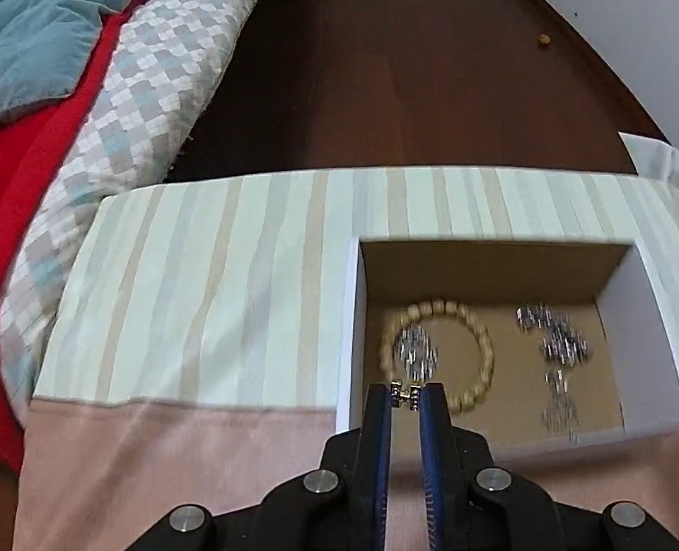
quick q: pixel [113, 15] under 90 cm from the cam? yep
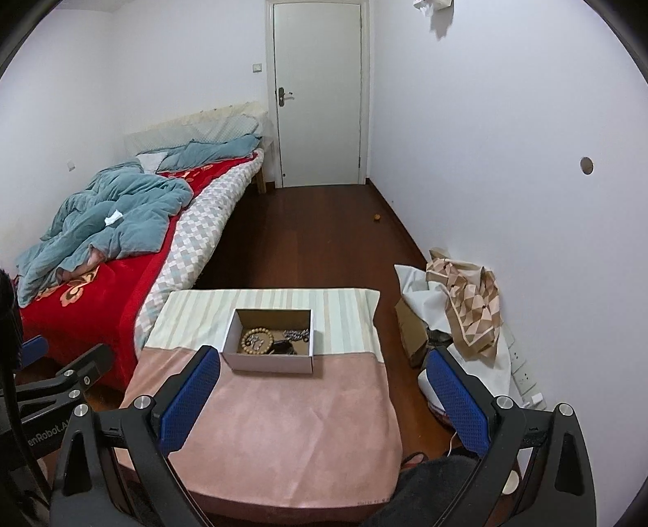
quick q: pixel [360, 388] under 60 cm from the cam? yep
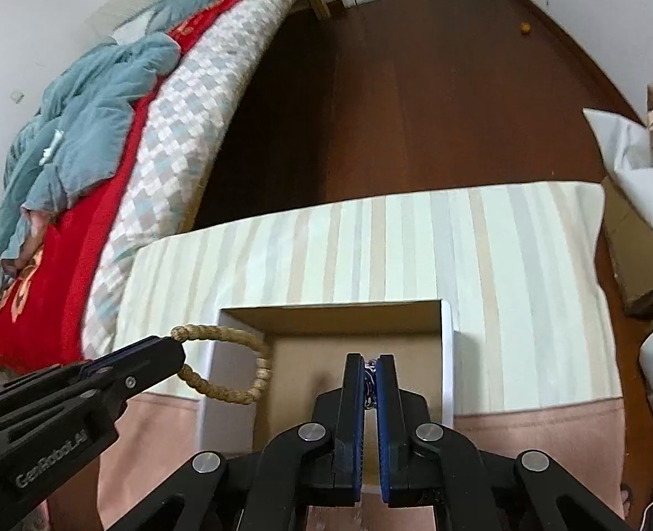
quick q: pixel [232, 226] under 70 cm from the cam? yep
